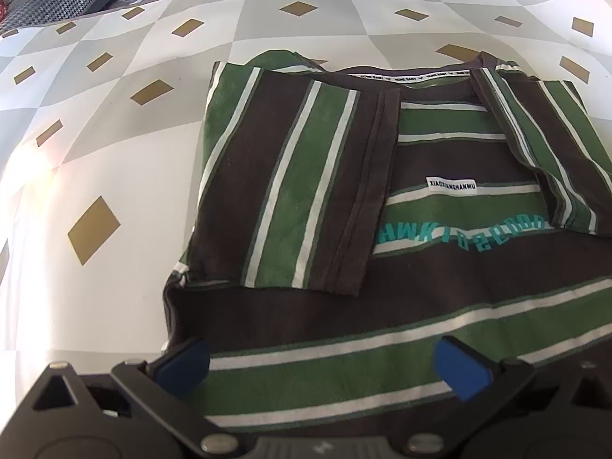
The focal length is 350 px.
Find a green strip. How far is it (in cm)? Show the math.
Location: (303, 174)
Opposite edges: (282, 182), (315, 192)
Size in pixels = sqrt((315 - 282)**2 + (192 - 182)**2) = 34 px
True size ~ 2.3 cm
Depth = focal length * true size / size in pixels = 350 * 2.3 / 34 = 23.7 cm
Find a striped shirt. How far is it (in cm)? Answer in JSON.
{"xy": [505, 241], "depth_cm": 20.6}
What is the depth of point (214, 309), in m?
0.190
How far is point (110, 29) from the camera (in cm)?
47.4
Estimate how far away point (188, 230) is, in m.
0.223
